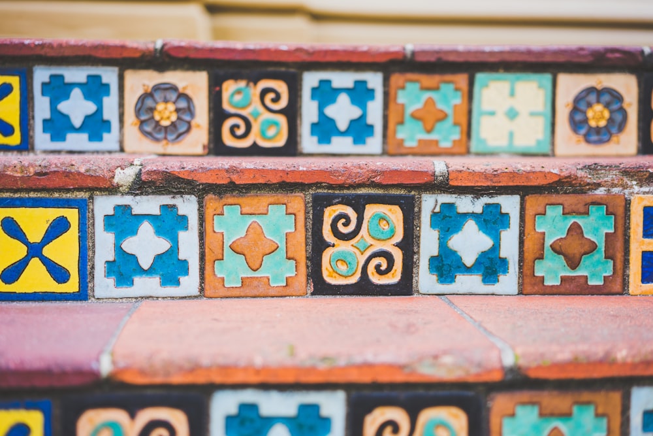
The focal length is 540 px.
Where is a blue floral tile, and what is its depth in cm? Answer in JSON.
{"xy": [76, 108], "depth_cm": 93.4}
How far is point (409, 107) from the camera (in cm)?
97.2
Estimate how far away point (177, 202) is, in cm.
82.9
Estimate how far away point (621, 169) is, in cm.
85.2
